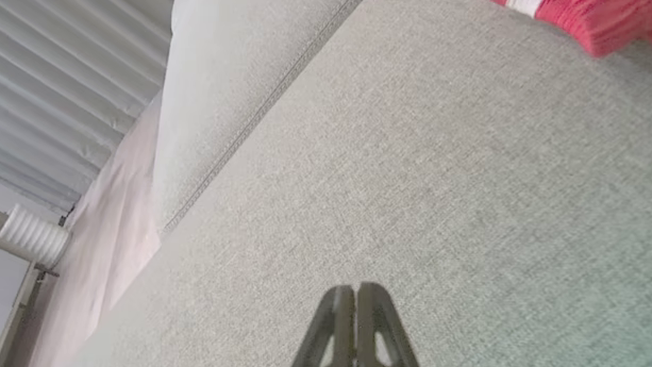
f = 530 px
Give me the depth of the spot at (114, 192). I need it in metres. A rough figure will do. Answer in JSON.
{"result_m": 3.0}
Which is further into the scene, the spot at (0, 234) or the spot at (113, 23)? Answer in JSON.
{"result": "spot at (113, 23)"}
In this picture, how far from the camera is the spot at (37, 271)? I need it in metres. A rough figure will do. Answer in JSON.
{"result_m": 3.0}
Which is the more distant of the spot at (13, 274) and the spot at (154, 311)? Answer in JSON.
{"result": "spot at (13, 274)"}
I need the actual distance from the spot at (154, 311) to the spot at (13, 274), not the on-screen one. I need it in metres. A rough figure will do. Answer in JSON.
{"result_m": 2.9}
